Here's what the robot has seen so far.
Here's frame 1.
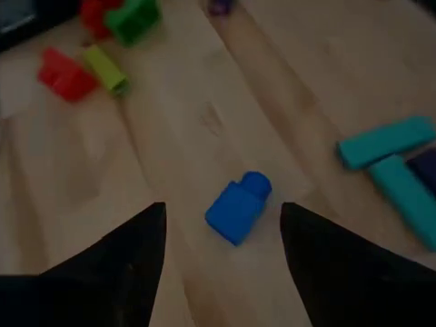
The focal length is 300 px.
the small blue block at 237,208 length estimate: 6 centimetres.
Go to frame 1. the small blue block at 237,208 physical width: 4 centimetres.
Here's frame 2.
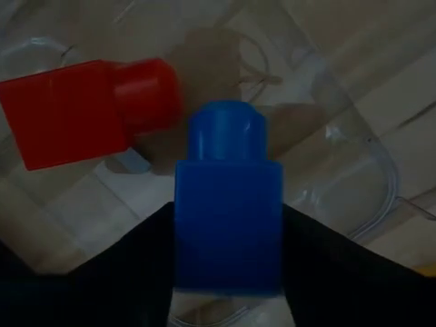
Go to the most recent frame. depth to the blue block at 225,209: 9 centimetres.
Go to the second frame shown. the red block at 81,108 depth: 10 centimetres.
